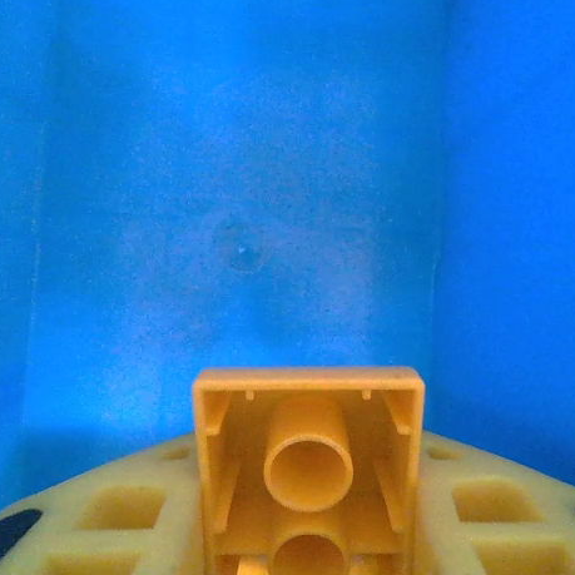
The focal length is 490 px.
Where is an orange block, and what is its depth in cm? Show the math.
Position in the image: (282, 486)
Edges: (199, 471), (417, 471)
Apparent size = 417 - 199 = 218 px
Real size ~ 3.0 cm
Depth = focal length * real size / apparent size = 490 * 3.0 / 218 = 6.7 cm
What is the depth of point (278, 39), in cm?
15.9
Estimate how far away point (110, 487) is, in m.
0.069
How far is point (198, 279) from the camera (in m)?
0.154
